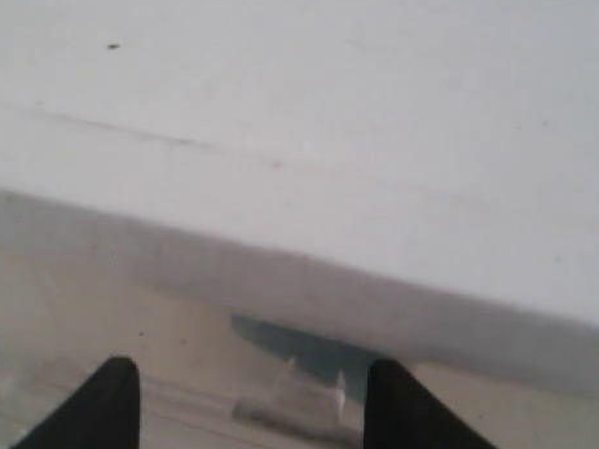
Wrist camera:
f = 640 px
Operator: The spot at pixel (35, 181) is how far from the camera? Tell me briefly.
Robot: The spot at pixel (35, 181) appears at a camera distance of 10.1 cm.
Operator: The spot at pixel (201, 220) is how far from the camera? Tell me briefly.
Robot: The spot at pixel (201, 220) appears at a camera distance of 9.5 cm.
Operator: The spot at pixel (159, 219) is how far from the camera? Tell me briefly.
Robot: The spot at pixel (159, 219) appears at a camera distance of 9.6 cm.
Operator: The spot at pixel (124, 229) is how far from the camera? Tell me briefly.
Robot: The spot at pixel (124, 229) appears at a camera distance of 9.9 cm.
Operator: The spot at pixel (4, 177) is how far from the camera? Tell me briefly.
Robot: The spot at pixel (4, 177) appears at a camera distance of 10.1 cm.
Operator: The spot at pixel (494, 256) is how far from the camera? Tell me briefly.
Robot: The spot at pixel (494, 256) appears at a camera distance of 9.2 cm.
